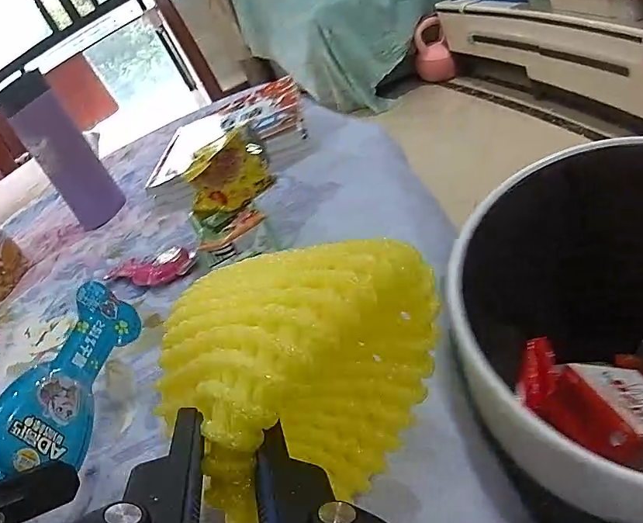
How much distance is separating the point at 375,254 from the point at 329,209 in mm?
177

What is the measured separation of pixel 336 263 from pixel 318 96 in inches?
70.74

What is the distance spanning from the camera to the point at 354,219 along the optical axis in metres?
0.28

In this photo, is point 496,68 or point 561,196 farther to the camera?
point 496,68

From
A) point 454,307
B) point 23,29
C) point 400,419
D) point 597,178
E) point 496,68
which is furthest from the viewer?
point 23,29

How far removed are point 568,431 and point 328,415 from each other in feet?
0.33

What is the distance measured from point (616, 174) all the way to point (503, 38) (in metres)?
1.32

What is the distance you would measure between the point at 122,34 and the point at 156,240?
3.24 m

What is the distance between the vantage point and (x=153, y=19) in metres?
2.86

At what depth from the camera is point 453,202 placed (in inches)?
43.36

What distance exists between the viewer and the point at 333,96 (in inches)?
67.53

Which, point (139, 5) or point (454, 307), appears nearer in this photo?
point (454, 307)

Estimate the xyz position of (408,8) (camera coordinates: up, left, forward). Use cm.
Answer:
(90.5, -35.2, 155.2)

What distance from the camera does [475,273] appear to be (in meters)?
0.19

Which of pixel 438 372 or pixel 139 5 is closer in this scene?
pixel 438 372

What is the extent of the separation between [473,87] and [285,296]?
5.381ft

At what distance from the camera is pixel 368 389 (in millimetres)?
128

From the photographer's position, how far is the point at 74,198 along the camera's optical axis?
431 millimetres

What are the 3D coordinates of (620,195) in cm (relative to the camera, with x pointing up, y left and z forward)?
(3.6, -15.7, 21.2)

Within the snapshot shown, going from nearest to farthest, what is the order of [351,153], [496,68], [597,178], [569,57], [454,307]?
[454,307] → [597,178] → [351,153] → [569,57] → [496,68]

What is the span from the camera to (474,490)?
0.438 feet

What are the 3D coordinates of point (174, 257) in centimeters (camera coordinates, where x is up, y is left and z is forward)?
(0.3, 9.7, 30.8)

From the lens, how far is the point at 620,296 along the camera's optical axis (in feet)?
0.74
